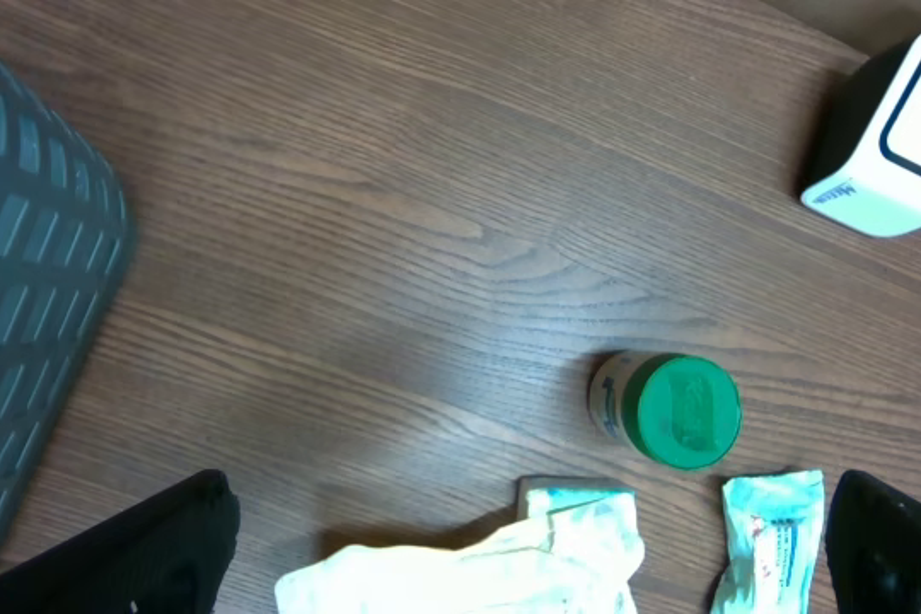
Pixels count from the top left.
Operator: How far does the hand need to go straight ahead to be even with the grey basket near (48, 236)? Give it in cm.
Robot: 14.8
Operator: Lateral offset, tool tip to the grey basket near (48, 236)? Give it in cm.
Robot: left by 19.2
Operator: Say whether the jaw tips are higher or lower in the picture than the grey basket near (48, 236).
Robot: lower
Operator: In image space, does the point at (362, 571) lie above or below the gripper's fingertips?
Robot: below
